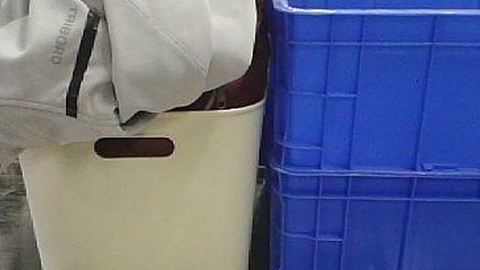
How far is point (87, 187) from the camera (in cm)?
64.2
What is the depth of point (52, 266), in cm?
69.5
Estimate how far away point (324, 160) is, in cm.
64.9
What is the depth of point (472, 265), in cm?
70.2
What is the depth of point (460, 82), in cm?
61.7
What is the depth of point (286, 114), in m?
0.644
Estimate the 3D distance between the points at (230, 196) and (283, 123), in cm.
9.1
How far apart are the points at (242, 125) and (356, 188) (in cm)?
13.5
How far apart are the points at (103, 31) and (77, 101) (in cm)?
5.8
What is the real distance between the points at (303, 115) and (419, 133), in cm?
11.5
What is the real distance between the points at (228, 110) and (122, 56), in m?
0.155
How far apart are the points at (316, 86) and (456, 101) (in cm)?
13.6
